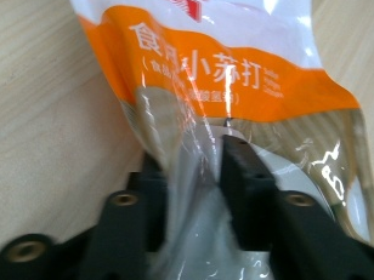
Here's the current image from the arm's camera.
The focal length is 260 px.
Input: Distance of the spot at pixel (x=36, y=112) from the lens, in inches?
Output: Roughly 4.5 in
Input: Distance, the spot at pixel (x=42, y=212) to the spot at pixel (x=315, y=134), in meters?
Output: Roughly 0.144 m
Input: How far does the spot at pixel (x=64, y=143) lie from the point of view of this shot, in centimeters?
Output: Roughly 11.4 cm
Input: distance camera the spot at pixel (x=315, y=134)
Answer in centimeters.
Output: Roughly 15.3 cm
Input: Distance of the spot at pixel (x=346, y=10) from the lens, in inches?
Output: Roughly 8.6 in
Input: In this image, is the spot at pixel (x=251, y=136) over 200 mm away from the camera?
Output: No
